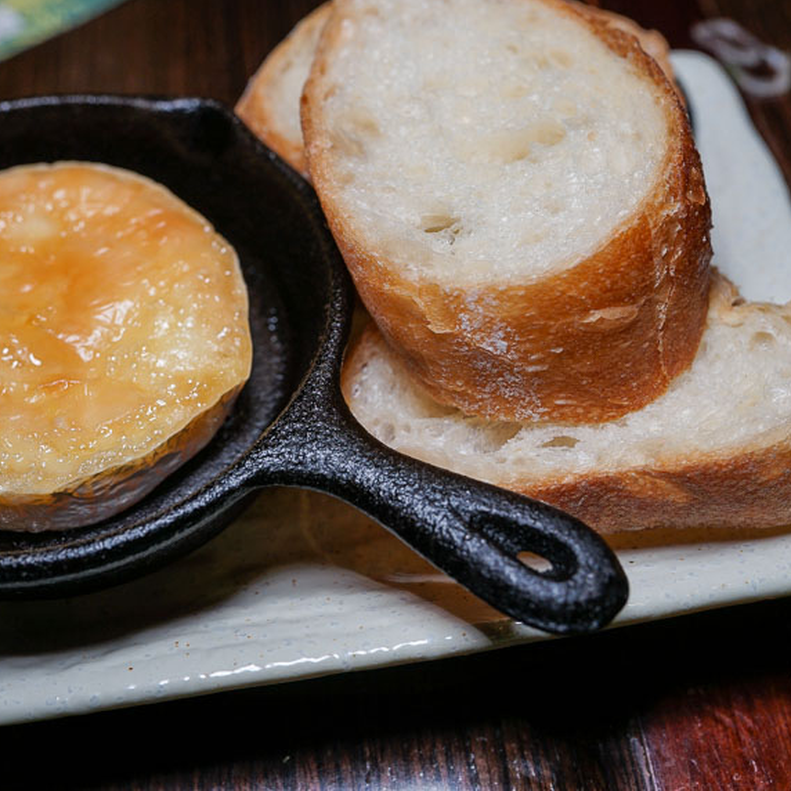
Input: To pick up the skillet handle hole at (527, 544), how wide is it across? Answer in centimetres. Just the number.
Output: 0.7
Input: How far does the skillet handle hole at (527, 544) extend at its longest? Answer in centimetres. Just the number.
Output: 2.1
